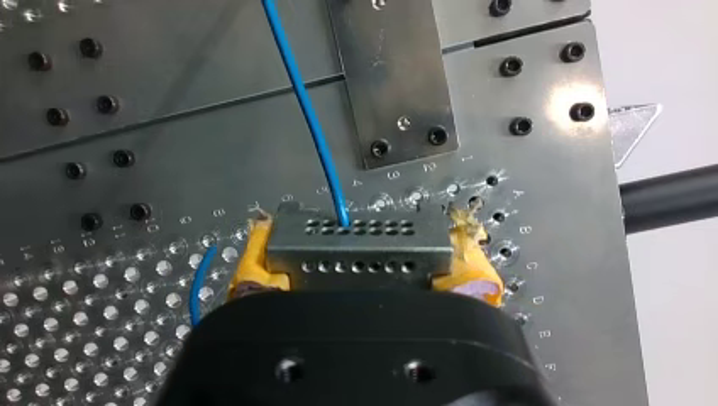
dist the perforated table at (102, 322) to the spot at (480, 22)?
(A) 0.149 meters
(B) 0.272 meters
(B) 0.272 meters
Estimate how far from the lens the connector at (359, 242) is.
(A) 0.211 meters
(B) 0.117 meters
(B) 0.117 meters
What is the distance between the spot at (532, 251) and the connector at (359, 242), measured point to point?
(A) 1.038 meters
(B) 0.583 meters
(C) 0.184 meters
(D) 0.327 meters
(C) 0.184 meters
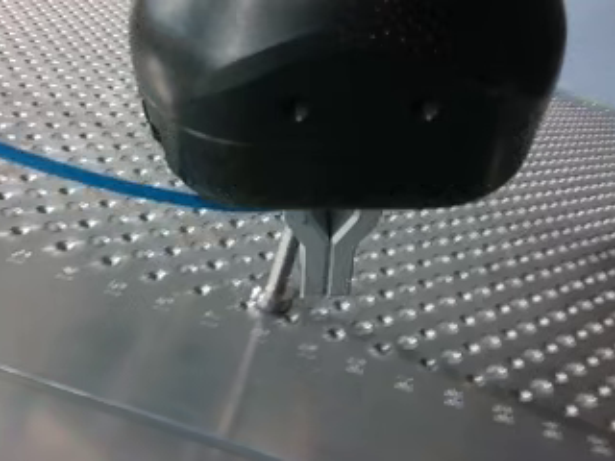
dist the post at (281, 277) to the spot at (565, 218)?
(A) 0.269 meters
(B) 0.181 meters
(A) 0.269 meters
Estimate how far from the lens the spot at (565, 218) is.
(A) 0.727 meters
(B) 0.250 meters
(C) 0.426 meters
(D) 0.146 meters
(C) 0.426 meters
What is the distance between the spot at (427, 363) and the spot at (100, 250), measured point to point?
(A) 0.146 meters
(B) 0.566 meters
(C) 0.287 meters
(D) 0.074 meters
(A) 0.146 meters
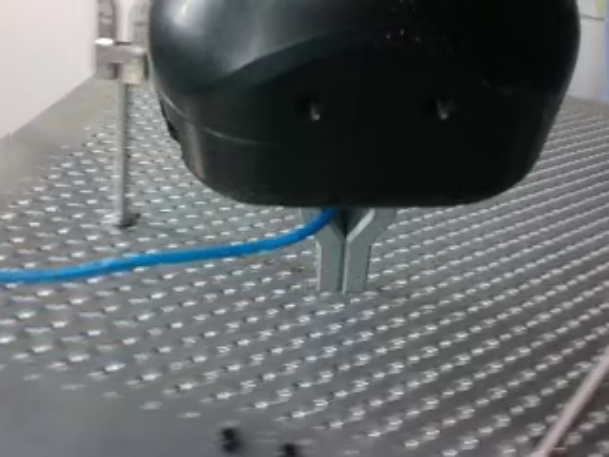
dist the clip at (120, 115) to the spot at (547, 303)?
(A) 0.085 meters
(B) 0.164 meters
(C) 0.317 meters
(C) 0.317 meters
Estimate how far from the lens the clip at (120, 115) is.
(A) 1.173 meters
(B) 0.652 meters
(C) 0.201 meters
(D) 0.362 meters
(D) 0.362 meters
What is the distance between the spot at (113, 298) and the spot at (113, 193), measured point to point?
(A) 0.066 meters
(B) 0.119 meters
(B) 0.119 meters
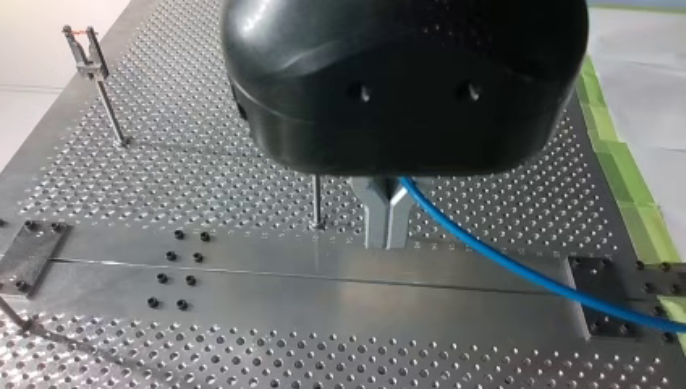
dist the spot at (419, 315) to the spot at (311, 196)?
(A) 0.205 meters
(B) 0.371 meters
(A) 0.205 meters
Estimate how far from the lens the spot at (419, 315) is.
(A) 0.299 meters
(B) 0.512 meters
(B) 0.512 meters
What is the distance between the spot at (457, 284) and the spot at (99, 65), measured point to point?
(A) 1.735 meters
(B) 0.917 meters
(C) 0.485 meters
(C) 0.485 meters
